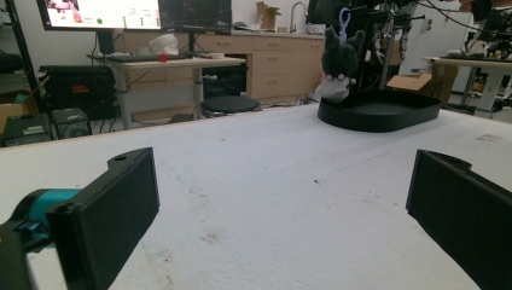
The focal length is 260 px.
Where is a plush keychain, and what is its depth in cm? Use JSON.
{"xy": [342, 51], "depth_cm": 45.1}
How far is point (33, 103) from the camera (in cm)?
202.4
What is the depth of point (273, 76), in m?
2.98
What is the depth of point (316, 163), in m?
0.31
